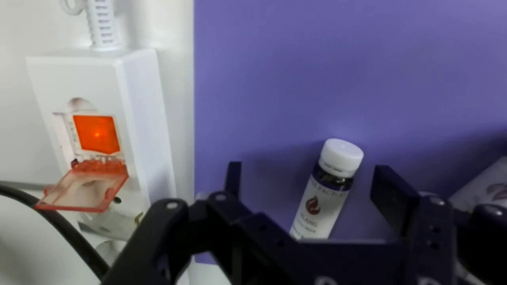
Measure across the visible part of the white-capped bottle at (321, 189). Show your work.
Real span ≈ 2.4 cm
Opposite edges: (307, 183), (345, 200)
Span in the image = √((345 - 307)² + (200 - 183)²) = 42 px
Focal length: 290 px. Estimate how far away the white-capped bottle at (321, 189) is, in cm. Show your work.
Distance = focal length × real span / span in the image = 290 × 2.4 / 42 = 16.6 cm
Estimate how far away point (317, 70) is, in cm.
15.9
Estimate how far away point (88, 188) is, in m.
0.14
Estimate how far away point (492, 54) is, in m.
0.15
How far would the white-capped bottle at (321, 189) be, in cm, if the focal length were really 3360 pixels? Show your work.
Distance = focal length × real span / span in the image = 3360 × 2.4 / 42 = 192.0 cm
